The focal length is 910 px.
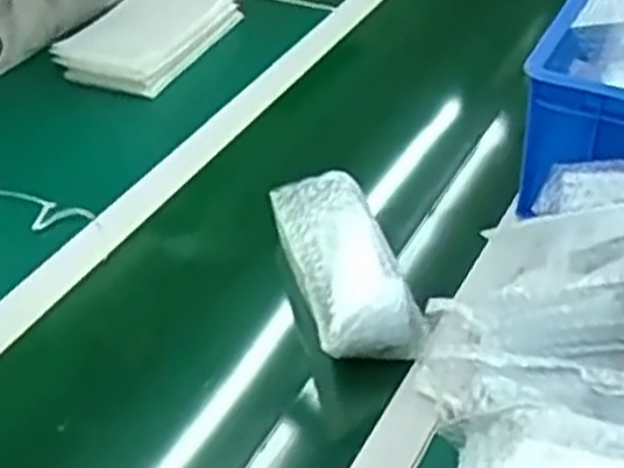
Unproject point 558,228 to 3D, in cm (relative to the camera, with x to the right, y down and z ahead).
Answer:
(16.5, -0.3, 60.4)

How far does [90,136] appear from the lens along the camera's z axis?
118.2 cm

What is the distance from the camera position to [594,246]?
60.1 centimetres

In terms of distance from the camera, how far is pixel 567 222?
59.7 cm

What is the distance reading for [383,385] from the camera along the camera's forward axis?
0.73m

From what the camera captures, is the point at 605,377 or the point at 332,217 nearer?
the point at 605,377

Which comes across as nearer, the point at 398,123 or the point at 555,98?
the point at 555,98

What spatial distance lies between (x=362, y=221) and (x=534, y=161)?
16.3cm

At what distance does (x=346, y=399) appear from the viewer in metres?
0.73

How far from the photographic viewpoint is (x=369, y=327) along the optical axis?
0.70m

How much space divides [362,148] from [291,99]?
0.17 m

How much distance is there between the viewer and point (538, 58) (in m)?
0.75

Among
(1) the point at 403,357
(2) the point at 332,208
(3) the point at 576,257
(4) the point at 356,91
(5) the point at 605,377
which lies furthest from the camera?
(4) the point at 356,91

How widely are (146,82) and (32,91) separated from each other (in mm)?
192

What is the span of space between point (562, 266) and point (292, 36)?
0.68 meters

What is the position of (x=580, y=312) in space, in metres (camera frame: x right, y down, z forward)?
(0.168, 0.049, 0.566)

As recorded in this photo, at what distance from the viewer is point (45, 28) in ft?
3.64

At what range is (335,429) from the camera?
732mm

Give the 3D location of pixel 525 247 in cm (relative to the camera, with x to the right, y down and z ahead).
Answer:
(15.1, 0.9, 63.8)

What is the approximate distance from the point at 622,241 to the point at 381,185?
3.915 feet

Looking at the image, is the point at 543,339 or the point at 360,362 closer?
the point at 543,339

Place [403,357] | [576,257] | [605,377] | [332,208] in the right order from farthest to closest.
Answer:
1. [332,208]
2. [403,357]
3. [576,257]
4. [605,377]

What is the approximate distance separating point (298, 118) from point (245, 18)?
0.50 metres
